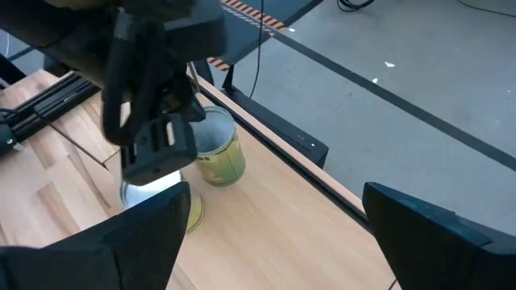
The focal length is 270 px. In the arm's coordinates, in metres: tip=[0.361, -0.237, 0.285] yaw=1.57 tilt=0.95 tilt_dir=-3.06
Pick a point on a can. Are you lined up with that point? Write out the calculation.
Can: pixel (221, 160)
Spot straight below the gripper: (289, 276)
Offset right in the image ≈ -0.073 m
Offset up in the image ≈ 0.118 m
Image right, in the arm's axes = (cos(yaw), sin(yaw)) = (cos(1.57), sin(1.57)) = (0.001, 1.000)
Image up, in the arm's axes = (-sin(yaw), cos(yaw)) = (-1.000, 0.001)
Move = offset right × image right + offset up × image up = -0.073 × (0.001, 1.000) + 0.118 × (-1.000, 0.001) = (-0.118, -0.073) m
Target = tip + move = (0.361, -0.237) + (-0.118, -0.073) = (0.243, -0.310) m
Distance to move = √((-0.118)² + (-0.073)²) = 0.139 m
Lined up (within 0.02 m)? 0.139 ≥ 0.02, so no
